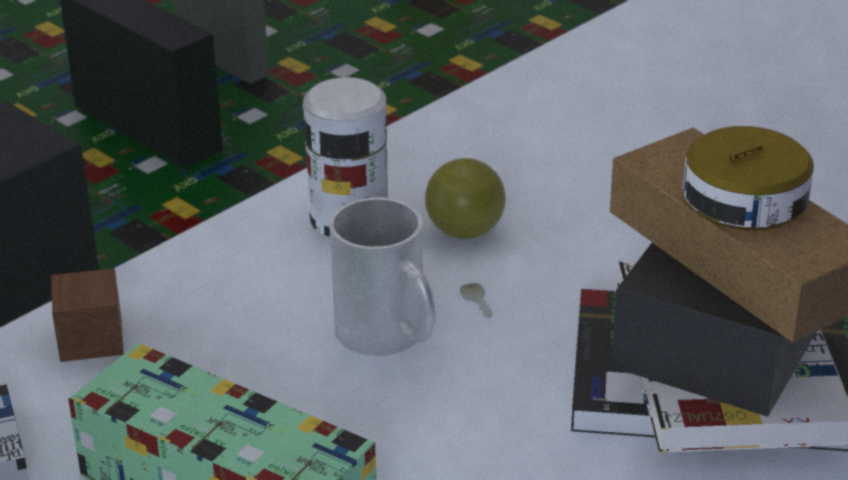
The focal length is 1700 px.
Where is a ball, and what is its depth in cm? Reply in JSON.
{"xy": [465, 198], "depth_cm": 136.1}
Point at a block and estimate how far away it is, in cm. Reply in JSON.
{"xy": [87, 315], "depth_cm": 125.5}
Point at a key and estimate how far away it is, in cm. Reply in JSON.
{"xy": [476, 296], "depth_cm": 133.4}
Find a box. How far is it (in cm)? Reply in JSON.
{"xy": [734, 261], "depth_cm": 112.9}
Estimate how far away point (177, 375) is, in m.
1.149
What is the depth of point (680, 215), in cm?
116.2
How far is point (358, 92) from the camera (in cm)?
136.2
